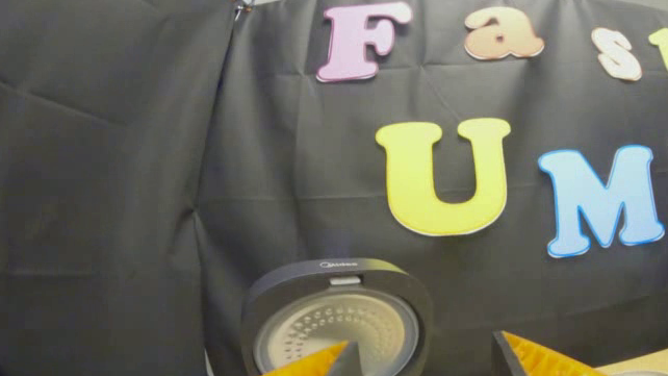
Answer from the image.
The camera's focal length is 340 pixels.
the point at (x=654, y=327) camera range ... 20 in
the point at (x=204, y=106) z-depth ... 39 in
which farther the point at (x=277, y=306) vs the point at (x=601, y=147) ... the point at (x=601, y=147)
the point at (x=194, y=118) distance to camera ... 38 in
